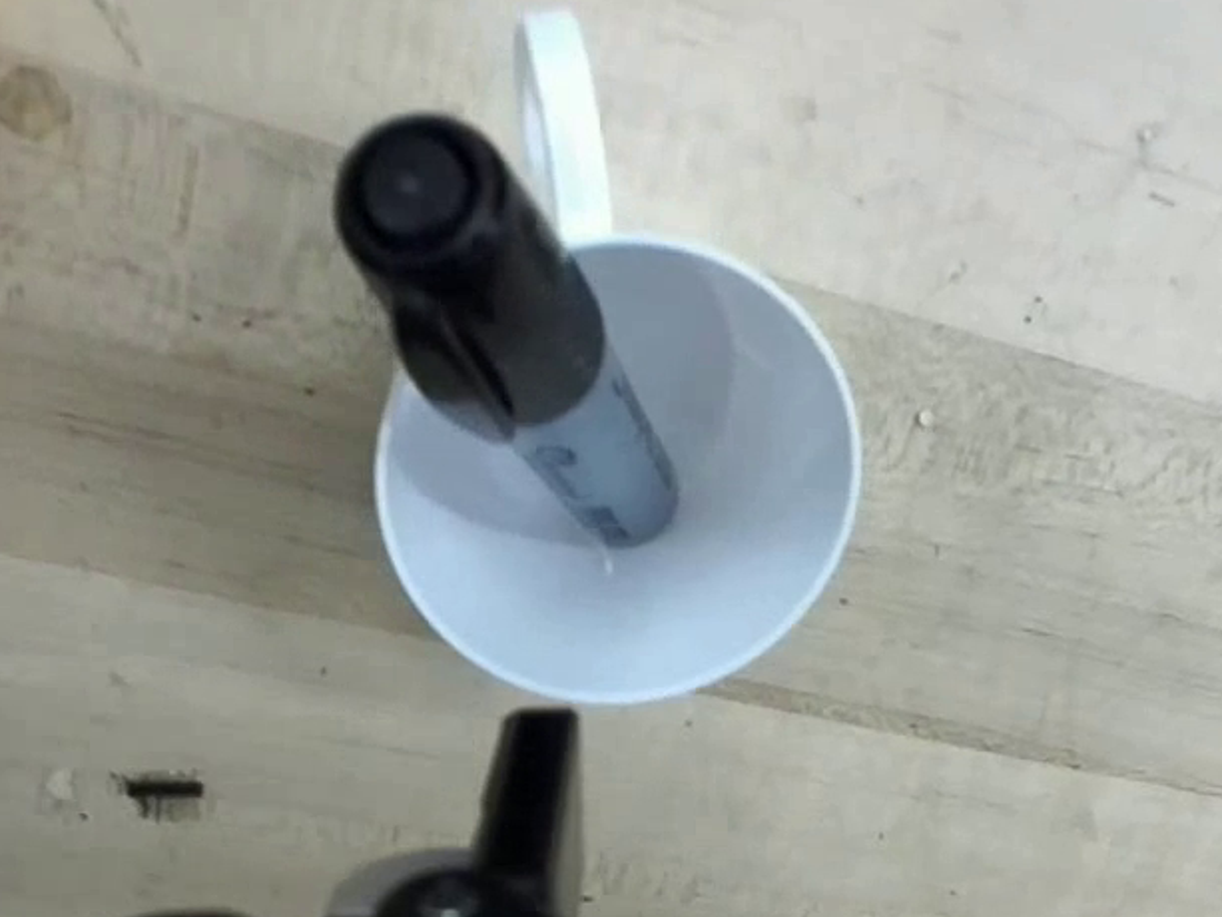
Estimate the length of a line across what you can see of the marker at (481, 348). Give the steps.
Actual size ≈ 2.4 cm
Opposite edges: (415, 382), (591, 294)
Apparent size = sqrt((591 - 415)^2 + (382 - 294)^2) = 197 px
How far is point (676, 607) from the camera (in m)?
0.253
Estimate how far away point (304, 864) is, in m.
0.325
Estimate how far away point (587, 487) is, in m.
0.233
